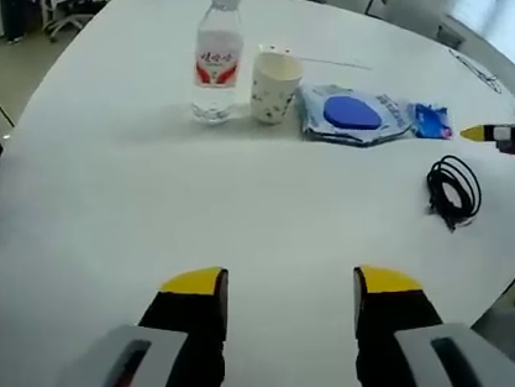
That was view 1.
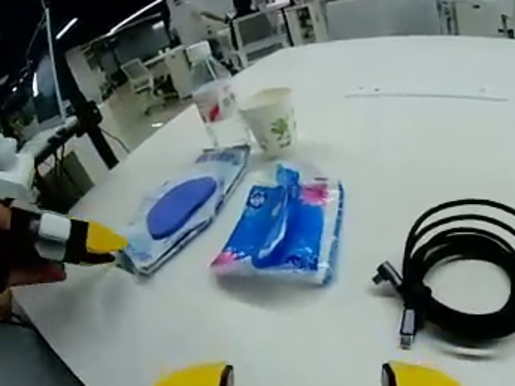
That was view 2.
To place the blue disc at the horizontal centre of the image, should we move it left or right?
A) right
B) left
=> A) right
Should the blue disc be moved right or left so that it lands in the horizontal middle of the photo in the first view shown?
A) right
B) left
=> B) left
